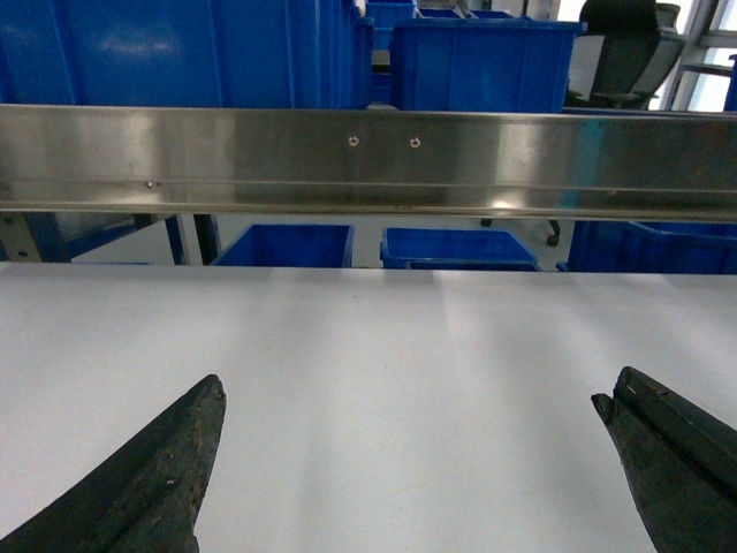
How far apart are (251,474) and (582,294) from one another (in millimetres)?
390

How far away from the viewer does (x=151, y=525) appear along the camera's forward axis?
0.073 metres

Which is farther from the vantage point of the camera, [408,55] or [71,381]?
[408,55]

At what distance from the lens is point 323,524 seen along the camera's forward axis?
278 millimetres

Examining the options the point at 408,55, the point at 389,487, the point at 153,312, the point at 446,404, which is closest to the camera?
the point at 389,487

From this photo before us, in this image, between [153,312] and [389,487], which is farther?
[153,312]

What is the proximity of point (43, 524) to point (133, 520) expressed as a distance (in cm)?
1.1

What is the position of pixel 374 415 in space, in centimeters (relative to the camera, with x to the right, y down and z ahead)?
(-0.5, 9.7, 35.5)

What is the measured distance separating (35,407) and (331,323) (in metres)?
0.246

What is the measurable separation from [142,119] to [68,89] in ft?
0.249

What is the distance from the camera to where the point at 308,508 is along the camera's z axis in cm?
28.7

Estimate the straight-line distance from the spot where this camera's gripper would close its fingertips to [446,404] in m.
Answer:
0.279

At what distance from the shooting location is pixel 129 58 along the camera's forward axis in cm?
41.3

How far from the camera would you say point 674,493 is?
0.084 metres

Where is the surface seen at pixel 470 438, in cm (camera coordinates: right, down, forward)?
(6.5, 10.9, 33.8)

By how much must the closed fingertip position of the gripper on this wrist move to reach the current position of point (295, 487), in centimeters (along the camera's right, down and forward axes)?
(-6.4, 10.6, 19.9)

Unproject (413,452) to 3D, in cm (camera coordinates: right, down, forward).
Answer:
(2.3, 11.5, 32.6)

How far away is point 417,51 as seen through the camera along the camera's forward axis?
2.849 ft

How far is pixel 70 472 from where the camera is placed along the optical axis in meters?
0.306

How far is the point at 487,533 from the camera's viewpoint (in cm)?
27.5

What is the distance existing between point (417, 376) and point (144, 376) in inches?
8.96

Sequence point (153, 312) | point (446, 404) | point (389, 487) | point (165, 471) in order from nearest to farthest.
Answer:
point (165, 471) < point (389, 487) < point (446, 404) < point (153, 312)

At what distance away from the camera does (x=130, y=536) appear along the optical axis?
0.068m

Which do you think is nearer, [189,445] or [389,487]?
[189,445]

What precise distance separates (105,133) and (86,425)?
261mm

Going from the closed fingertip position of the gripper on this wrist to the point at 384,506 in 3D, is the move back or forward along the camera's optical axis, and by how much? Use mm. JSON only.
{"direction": "forward", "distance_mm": 190}

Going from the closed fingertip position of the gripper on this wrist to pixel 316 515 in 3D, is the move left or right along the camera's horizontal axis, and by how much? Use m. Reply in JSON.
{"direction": "left", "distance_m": 0.048}
